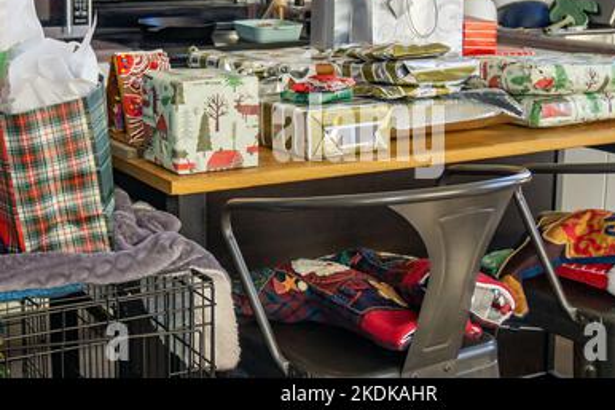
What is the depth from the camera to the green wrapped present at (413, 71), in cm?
226.6
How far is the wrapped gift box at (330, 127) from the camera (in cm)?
209.6
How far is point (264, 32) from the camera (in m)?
4.086
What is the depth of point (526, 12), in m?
4.848
